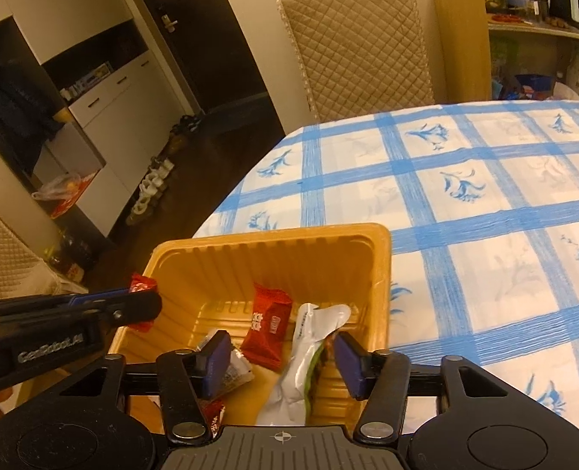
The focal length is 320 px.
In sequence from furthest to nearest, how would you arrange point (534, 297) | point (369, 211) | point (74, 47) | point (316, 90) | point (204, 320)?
point (74, 47) → point (316, 90) → point (369, 211) → point (204, 320) → point (534, 297)

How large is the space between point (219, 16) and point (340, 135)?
260.5 centimetres

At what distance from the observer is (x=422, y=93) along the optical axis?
3.116 ft

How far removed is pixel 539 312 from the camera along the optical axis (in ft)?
0.64

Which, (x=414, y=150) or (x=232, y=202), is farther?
(x=232, y=202)

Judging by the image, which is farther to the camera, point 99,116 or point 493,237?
point 99,116

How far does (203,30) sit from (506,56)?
8.028 feet

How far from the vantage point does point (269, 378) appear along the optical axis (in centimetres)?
23.9

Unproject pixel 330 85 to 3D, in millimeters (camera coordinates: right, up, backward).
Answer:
(138, 500, -981)

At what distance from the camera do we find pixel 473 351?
0.20 meters

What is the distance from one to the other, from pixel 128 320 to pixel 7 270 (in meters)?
1.72

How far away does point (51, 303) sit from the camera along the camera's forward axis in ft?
0.53

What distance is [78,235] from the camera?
69.60 inches

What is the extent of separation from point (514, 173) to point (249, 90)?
2.87 metres

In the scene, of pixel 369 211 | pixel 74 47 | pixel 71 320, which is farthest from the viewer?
pixel 74 47

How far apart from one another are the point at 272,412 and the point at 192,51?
310.8cm

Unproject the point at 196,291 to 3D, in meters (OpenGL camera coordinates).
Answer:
(-0.092, -0.056, -0.305)

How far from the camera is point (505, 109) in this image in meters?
0.39

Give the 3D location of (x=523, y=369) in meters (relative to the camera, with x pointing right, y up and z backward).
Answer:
(0.174, -0.095, -0.174)

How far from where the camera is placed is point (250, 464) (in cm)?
4.5

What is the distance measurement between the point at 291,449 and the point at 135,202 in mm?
2363

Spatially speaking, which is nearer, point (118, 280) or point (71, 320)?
point (71, 320)

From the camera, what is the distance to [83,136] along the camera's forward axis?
165.7 cm
